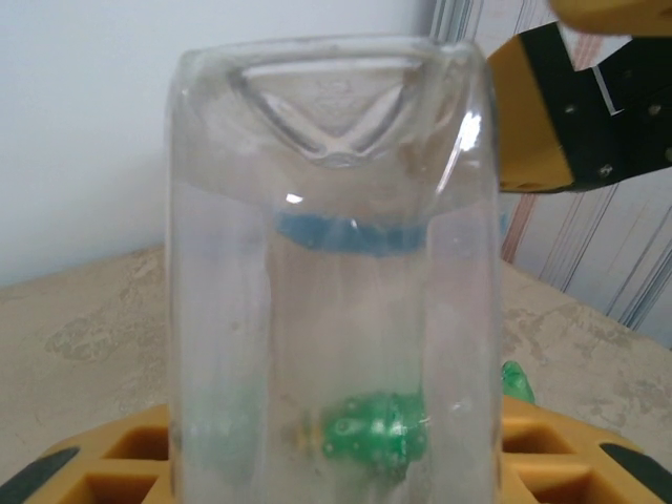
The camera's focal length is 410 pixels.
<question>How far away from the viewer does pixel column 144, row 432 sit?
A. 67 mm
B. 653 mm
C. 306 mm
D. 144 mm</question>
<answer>A. 67 mm</answer>
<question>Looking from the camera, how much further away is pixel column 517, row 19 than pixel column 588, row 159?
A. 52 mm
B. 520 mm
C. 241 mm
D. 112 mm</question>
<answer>B. 520 mm</answer>
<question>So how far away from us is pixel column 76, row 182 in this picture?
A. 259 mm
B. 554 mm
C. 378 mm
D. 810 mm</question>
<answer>B. 554 mm</answer>
